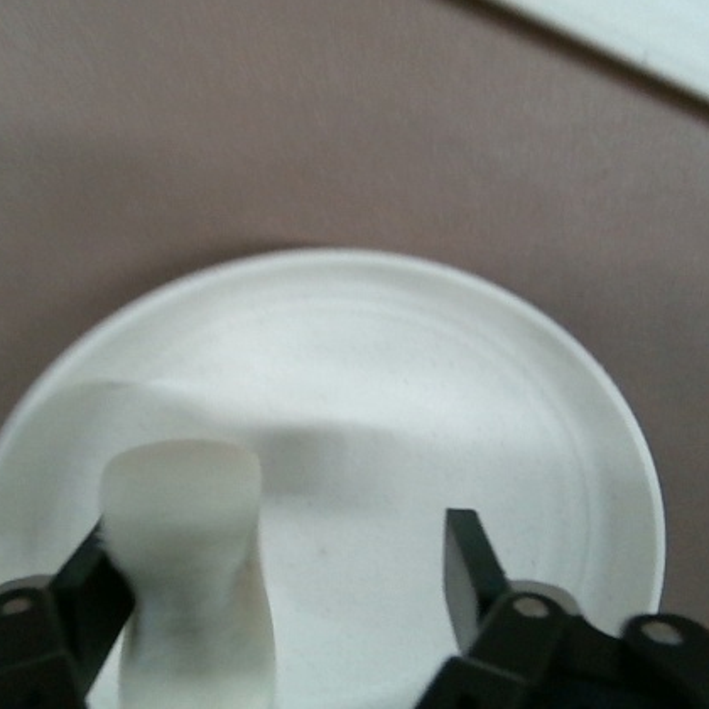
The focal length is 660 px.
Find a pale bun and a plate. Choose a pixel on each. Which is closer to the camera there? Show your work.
Pale bun: at (186, 576), depth ≈ 13.4 cm
Plate: at (461, 389), depth ≈ 19.2 cm
Comparison: 13.4 < 19.2
Closer: pale bun
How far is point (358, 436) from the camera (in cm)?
19.5
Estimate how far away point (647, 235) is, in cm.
19.3
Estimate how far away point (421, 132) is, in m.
0.181
